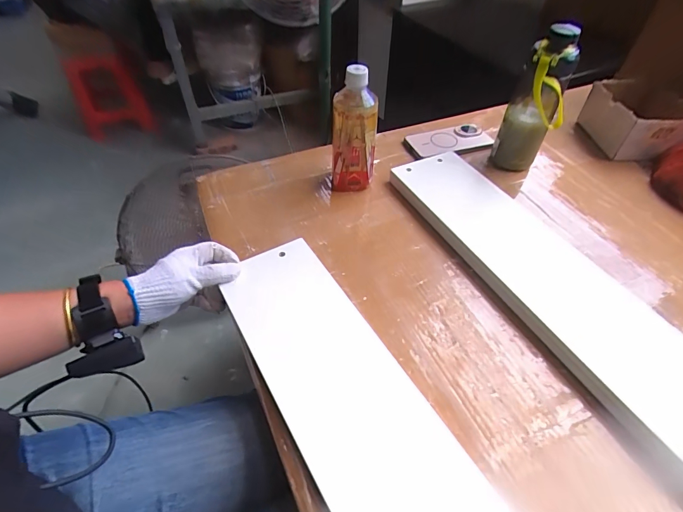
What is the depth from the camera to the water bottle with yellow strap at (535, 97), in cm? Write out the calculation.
Opposite edges: (573, 23), (509, 171)
Real size parallel to the image plane ≈ 25.9 cm
Size in the image = √((573 − 509)² + (171 − 23)²) = 161 px
Focal length ≈ 380 px
Depth = focal length × real size ÷ size in the image = 380 × 25.9 ÷ 161 = 61.1 cm
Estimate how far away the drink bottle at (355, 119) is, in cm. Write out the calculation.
Opposite edges: (355, 63), (353, 191)
Real size parallel to the image plane ≈ 19.2 cm
Size in the image = √((355 − 353)² + (191 − 63)²) = 128 px
Depth = focal length × real size ÷ size in the image = 380 × 19.2 ÷ 128 = 57.0 cm
